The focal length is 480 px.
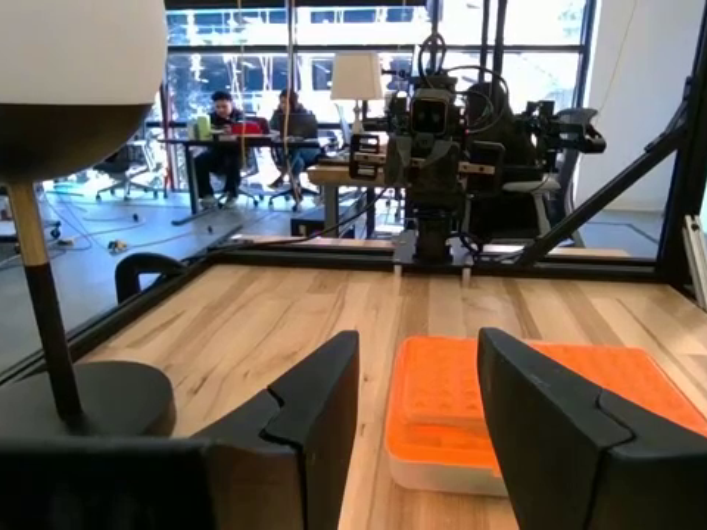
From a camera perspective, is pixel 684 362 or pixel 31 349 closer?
pixel 684 362

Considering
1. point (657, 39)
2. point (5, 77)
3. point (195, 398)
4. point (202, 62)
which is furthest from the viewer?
point (202, 62)

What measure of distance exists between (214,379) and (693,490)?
0.47 meters

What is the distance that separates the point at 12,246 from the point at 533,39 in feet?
14.54

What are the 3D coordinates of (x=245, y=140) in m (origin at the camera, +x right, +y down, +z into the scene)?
(-0.891, -1.029, 4.006)

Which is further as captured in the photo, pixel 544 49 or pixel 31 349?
pixel 544 49

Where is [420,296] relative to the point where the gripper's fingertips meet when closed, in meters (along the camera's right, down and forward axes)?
(0.078, 0.024, 0.556)

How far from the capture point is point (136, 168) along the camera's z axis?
16.177 ft

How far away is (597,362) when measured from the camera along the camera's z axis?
0.36 m

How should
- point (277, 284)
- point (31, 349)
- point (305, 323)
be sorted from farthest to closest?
point (31, 349) → point (277, 284) → point (305, 323)

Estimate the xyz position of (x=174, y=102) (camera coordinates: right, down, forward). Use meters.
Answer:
(-1.677, -1.529, 4.572)

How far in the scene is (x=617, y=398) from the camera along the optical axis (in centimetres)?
6.9

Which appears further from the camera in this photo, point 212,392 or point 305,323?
point 305,323

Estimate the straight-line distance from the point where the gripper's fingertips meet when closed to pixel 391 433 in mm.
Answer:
227

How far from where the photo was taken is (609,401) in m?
0.07

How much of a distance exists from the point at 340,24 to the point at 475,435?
4.36 meters

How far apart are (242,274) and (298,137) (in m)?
3.06

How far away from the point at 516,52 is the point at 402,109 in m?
3.90

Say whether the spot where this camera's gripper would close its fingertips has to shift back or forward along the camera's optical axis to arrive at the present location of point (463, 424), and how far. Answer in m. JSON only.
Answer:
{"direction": "forward", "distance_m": 0.195}

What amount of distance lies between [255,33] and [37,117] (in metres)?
4.51

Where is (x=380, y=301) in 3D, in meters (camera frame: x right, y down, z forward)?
(0.038, 0.049, 0.654)

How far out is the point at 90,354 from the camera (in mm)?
519

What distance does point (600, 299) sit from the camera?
0.64 meters

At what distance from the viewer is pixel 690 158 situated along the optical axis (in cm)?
61.8

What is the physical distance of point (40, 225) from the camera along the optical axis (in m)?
0.33

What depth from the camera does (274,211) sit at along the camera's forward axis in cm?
414.3

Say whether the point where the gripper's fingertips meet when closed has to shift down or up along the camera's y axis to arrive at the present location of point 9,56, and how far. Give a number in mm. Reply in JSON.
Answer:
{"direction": "up", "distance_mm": 122}
